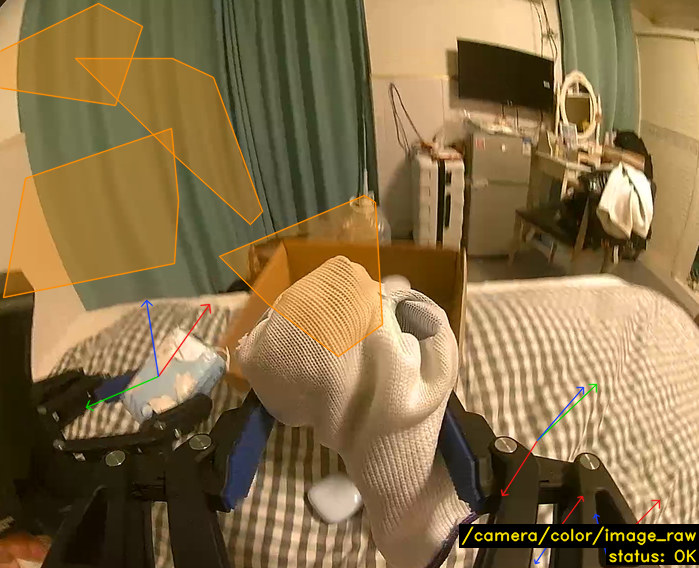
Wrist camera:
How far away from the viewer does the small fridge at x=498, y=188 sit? 1536 millimetres
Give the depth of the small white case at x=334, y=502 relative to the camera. 217 millimetres
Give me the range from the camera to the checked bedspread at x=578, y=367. 273 millimetres
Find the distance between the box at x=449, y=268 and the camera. 317 millimetres
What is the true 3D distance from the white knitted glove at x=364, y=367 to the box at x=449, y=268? 256 millimetres
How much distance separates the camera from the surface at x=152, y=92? 861 millimetres
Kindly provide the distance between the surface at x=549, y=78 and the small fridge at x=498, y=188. 977 millimetres
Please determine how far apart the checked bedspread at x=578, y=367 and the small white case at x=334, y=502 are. 302 millimetres
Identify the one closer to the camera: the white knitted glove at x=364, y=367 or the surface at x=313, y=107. the white knitted glove at x=364, y=367
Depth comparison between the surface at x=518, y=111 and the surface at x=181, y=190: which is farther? the surface at x=518, y=111
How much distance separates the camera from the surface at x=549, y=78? 1358 millimetres
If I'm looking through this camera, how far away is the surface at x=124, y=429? 261 millimetres
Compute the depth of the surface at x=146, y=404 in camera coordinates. 142 millimetres
